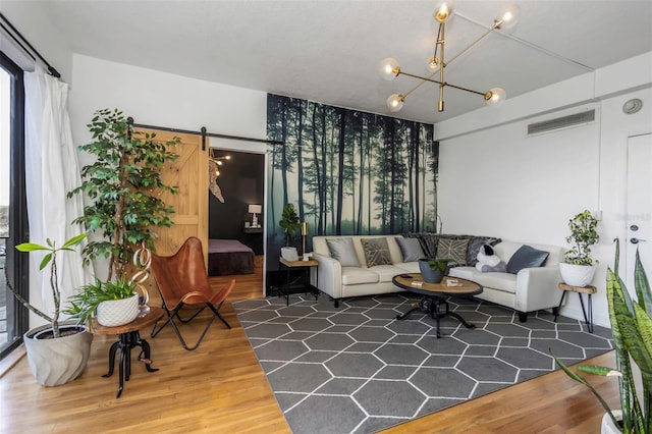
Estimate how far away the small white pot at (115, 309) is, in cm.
204.7
